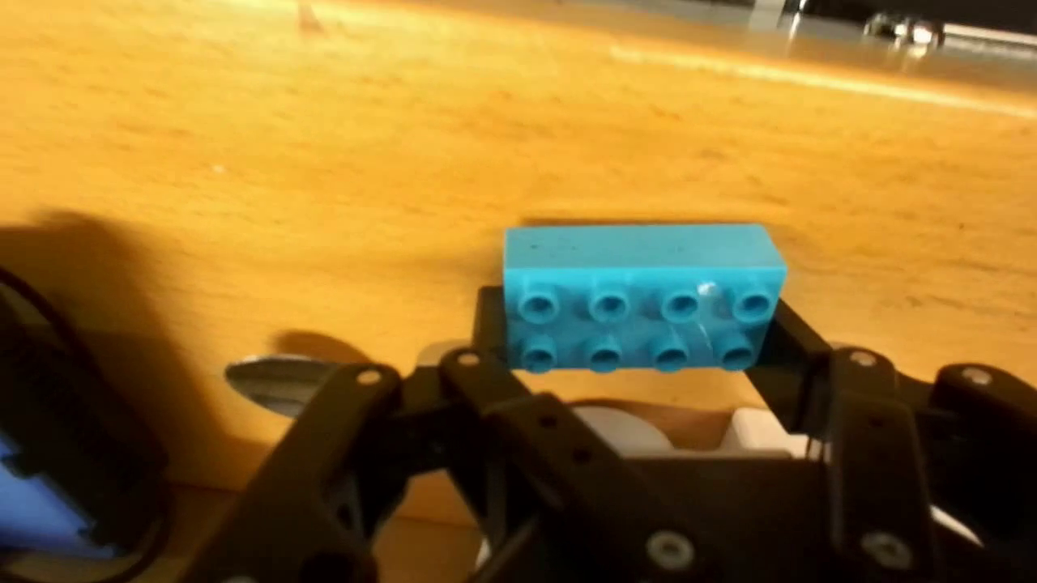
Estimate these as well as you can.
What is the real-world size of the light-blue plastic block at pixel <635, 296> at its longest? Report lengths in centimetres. 6.4 centimetres
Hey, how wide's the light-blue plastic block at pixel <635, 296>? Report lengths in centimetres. 3.6 centimetres
